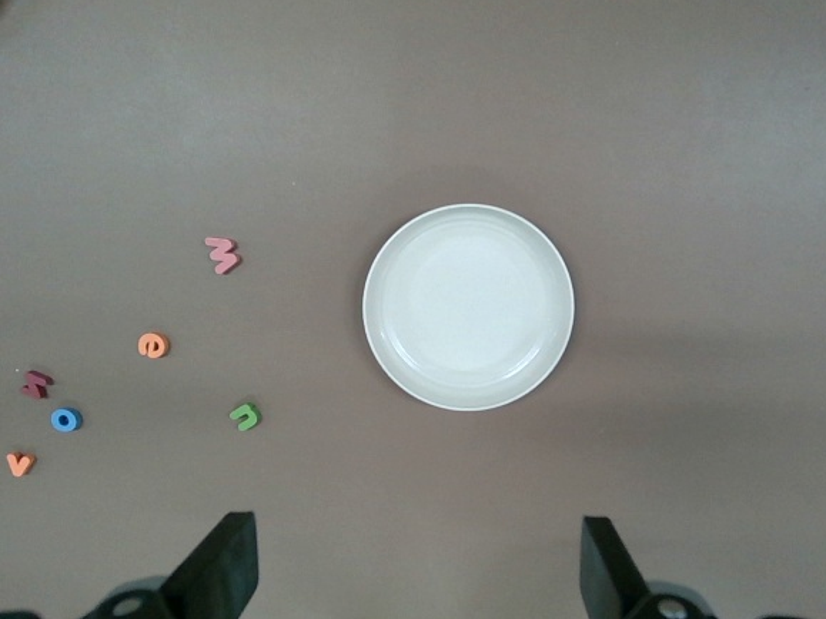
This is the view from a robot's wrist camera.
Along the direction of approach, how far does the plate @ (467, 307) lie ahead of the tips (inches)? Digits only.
15.0

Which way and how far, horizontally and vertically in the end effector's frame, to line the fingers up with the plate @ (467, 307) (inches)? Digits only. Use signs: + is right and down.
(0.8, -1.4)

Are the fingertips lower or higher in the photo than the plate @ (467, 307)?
lower

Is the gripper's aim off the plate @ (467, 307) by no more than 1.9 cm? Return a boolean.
false

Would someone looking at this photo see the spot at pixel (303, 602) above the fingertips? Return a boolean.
false

